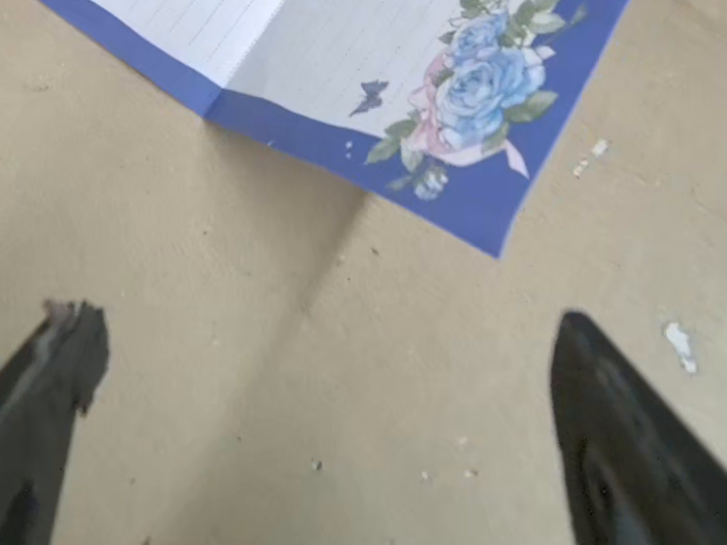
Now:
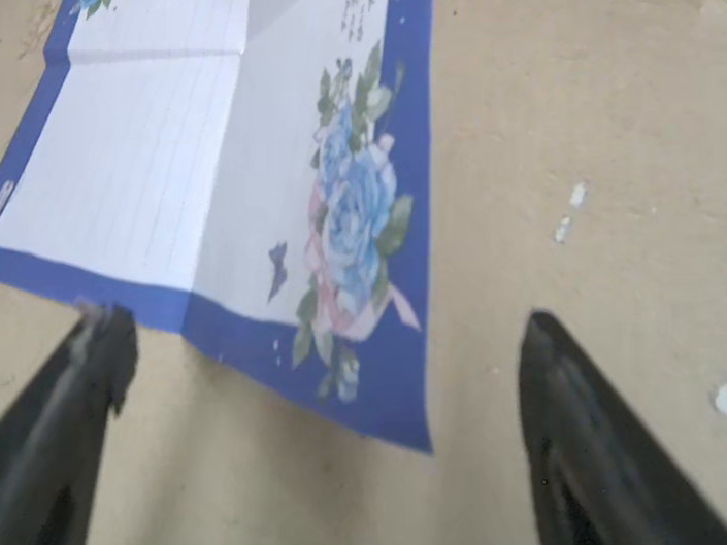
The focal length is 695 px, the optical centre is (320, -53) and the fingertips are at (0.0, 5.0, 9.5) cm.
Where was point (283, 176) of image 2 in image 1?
[398, 37]
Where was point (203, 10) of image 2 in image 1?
out of view
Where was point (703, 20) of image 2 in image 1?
out of view
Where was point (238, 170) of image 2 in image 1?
[329, 17]
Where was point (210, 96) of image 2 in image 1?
out of view
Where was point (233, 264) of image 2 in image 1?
[310, 82]
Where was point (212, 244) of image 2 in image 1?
[274, 62]
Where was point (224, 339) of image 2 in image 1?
[280, 130]
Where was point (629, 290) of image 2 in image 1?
[621, 232]
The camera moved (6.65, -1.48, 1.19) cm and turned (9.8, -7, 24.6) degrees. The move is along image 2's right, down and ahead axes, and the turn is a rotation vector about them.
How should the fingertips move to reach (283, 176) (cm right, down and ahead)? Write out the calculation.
Match in image 1: (398, 37)
Lens distortion: small
Without the rotation = (398, 37) rotated by (-9.8, 7, -24.6) degrees = (546, 100)
Parallax in x = 546 - 283 = 263 px
Pixels from centre = 546 - 320 = 226 px
Depth = (focal length · move right - pixels from centre · move ahead) / parallax = (695 · 6.65 - 226 · 1.19) / 263 = (4621.75 - 268.94) / 263 = 4352.81 / 263 = 16.6 cm
Right of the camera ≈ -0.9 cm
Down from the camera ≈ 5.1 cm
Offset = (right, down, depth) - fingertips = (-0.9, 5.1, 16.6) - (0.0, 5.0, 9.5) = (-0.9, 0.1, 7.1) cm
Between the fingers? no
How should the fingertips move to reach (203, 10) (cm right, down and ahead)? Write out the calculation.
Match in image 1: out of view, so can't triangulate
Depth by eye ≈ 29.2 cm
Right of the camera = (x - centre x) · depth / focal length = (203 - 320) · 29.2 / 695 = -4.9 cm
Down from the camera = (y - centre y) · depth / focal length = (10 - (-53)) · 29.2 / 695 = 2.6 cm
Offset = (right, down, depth) - fingertips = (-4.9, 2.6, 29.2) - (0.0, 5.0, 9.5) = (-4.9, -2.4, 19.7) cm
Between the fingers? no
